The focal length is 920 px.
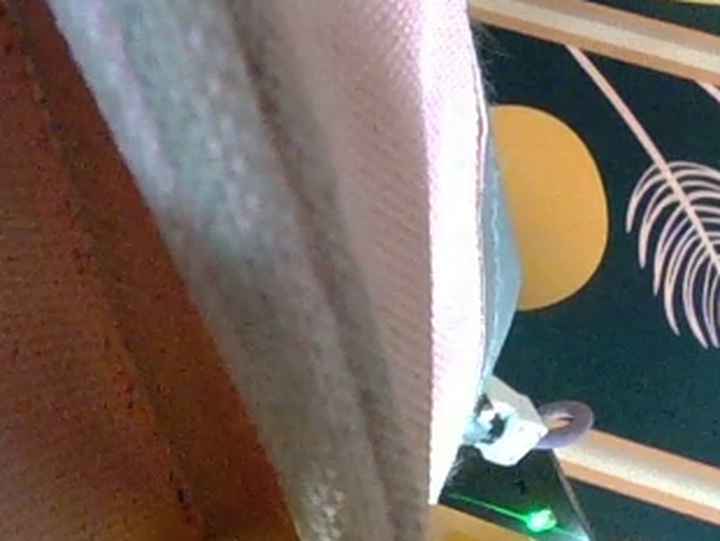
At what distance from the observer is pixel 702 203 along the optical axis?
0.774 meters

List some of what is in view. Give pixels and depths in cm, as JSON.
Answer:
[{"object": "bag", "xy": [324, 231], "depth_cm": 6.3}]

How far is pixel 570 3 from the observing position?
2.617 feet

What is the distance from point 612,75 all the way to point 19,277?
776mm

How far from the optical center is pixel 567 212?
0.786m

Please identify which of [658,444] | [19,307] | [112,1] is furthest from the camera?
[658,444]

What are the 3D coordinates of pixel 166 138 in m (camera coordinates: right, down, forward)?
(-0.012, -0.009, 0.058)

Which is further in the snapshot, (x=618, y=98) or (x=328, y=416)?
(x=618, y=98)

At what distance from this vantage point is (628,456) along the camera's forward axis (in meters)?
0.758

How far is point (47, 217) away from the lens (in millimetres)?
77

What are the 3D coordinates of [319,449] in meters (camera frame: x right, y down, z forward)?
(-0.003, 0.013, 0.066)

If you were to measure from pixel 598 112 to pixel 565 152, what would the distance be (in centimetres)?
4.5

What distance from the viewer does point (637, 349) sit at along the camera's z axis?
0.768 metres

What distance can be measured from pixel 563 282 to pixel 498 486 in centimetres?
44.6

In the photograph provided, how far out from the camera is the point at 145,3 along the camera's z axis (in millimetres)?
55

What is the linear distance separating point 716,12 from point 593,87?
0.410ft

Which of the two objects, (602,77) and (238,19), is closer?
(238,19)

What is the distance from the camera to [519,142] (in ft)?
2.607
